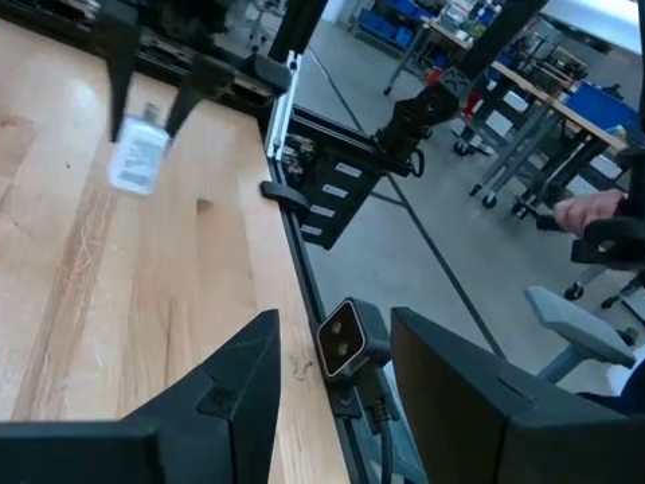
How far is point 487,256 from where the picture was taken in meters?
3.27

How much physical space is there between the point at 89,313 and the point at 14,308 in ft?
0.13

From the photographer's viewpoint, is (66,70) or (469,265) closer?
(66,70)

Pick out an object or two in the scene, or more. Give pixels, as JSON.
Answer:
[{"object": "white bottle", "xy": [137, 155]}]

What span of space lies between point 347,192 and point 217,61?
465mm

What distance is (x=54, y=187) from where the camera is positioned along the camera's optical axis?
1.059 ft

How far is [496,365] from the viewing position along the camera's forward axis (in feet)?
0.24

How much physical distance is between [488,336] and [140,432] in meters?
2.57

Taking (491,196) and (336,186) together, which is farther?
(491,196)

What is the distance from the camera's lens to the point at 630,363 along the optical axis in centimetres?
83.1

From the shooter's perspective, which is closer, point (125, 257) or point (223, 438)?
point (223, 438)

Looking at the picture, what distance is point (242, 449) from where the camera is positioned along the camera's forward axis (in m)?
0.06

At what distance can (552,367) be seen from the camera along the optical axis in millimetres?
917

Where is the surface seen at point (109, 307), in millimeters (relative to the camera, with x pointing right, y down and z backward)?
(-137, 42, -269)

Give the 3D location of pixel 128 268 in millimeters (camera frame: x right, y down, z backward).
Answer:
(-139, 19, -300)

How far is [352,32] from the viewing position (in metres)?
6.31

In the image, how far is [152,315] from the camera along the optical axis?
0.28m

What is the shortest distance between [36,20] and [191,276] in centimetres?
41.1
